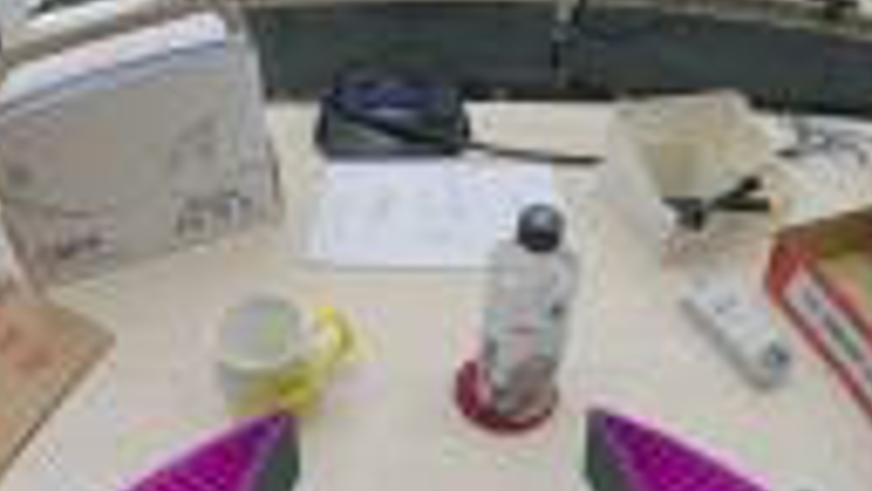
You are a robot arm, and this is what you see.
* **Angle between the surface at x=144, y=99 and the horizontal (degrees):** 88 deg
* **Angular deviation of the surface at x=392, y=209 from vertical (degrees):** 89 deg
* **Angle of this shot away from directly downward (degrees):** 50 deg
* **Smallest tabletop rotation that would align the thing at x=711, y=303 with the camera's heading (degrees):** 24 deg
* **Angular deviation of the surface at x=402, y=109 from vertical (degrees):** 73 deg
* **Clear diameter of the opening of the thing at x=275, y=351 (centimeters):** 7.5 centimetres
